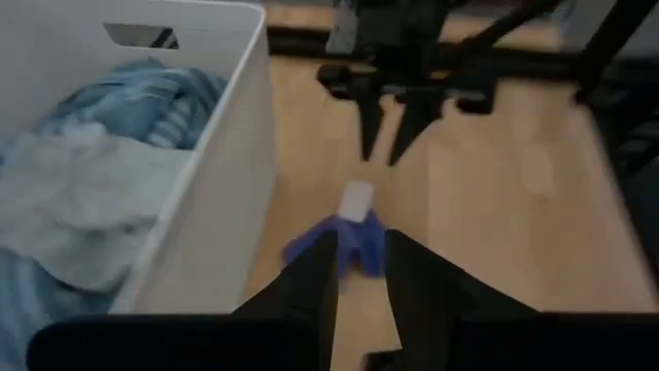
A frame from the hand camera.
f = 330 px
Input: In gripper-forward terms, how far away is the dark purple garment @ (360, 235) from the tips in inches? Return JSON.
Output: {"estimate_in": 9.6}
Input: Which of the white tag @ (357, 191) and the small grey garment @ (88, 180) has the smaller distance to the fingertips? Return JSON.
Output: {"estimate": "small grey garment"}
